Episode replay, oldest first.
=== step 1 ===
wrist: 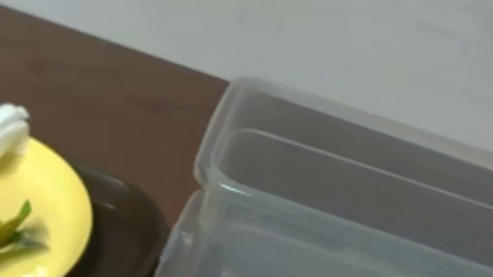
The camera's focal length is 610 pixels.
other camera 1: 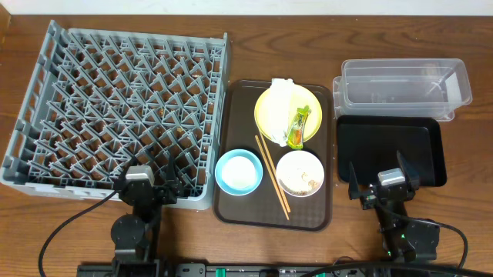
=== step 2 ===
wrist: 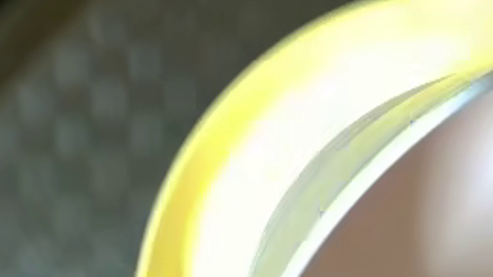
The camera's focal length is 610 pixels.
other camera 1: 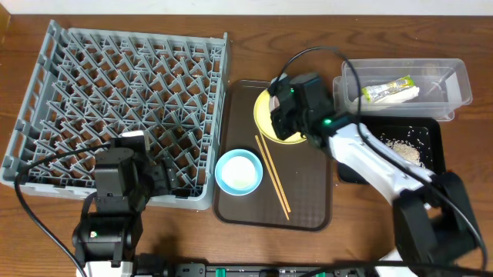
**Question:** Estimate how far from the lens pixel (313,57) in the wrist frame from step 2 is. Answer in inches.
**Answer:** approx. 7 in

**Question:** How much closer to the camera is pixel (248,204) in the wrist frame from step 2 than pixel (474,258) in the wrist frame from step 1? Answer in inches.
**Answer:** 9 in

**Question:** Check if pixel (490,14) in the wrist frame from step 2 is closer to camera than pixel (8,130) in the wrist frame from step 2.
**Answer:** yes

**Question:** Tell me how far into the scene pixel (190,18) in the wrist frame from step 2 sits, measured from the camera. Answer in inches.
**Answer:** approx. 8 in

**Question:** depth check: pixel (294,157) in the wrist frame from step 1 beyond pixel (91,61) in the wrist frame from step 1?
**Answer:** no

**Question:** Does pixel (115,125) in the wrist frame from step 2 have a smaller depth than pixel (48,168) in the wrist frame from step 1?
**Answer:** yes

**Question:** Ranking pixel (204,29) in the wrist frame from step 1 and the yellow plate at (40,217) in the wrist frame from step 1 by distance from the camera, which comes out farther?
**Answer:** pixel (204,29) in the wrist frame from step 1

